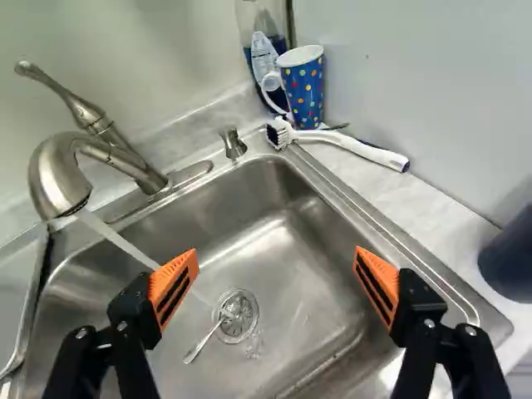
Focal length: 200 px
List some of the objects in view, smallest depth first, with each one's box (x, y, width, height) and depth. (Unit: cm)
- metal faucet: [28, 132, 139, 88]; 18.2 cm
- metal faucet: [15, 61, 153, 134]; 30.6 cm
- blue polka dot mug: [260, 45, 64, 85]; 35.7 cm
- dish soap bottle: [234, 0, 54, 112]; 38.3 cm
- white dish brush: [266, 116, 144, 57]; 40.6 cm
- metal spoon: [183, 317, 46, 47]; 42.9 cm
- metal sink drain: [213, 288, 46, 56]; 44.4 cm
- metal faucet: [219, 126, 29, 35]; 45.5 cm
- stainless steel sink: [16, 133, 496, 266]; 55.1 cm

